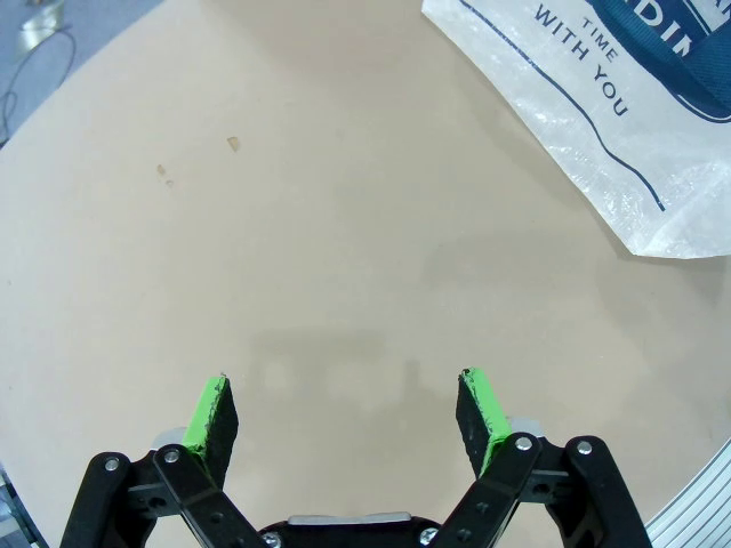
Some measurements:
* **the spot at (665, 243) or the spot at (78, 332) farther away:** spot at (78, 332)
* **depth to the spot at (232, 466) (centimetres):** 24.6
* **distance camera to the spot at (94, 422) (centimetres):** 25.5
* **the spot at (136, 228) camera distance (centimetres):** 26.6
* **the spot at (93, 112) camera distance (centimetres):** 28.0
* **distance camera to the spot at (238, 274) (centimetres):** 25.8
